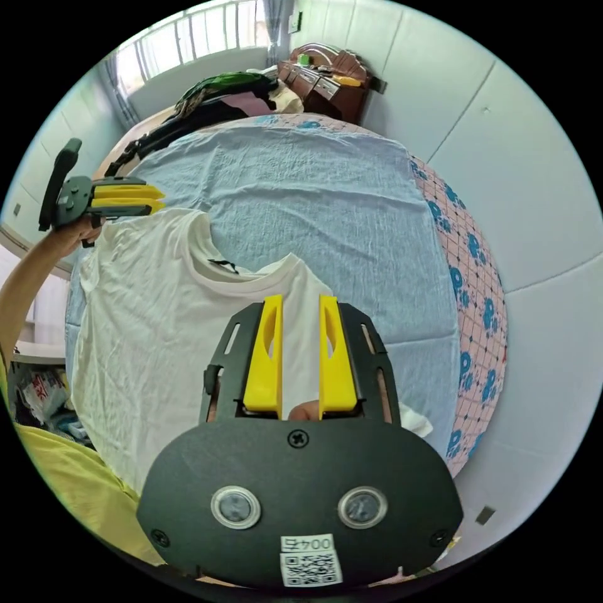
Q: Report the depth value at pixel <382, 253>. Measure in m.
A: 0.301
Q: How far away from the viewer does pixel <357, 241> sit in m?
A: 0.303
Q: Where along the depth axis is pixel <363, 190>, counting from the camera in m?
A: 0.325
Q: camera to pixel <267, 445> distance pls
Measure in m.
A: 0.043
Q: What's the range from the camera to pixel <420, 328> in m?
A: 0.281
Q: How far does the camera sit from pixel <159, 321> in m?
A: 0.255
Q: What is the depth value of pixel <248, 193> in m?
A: 0.308
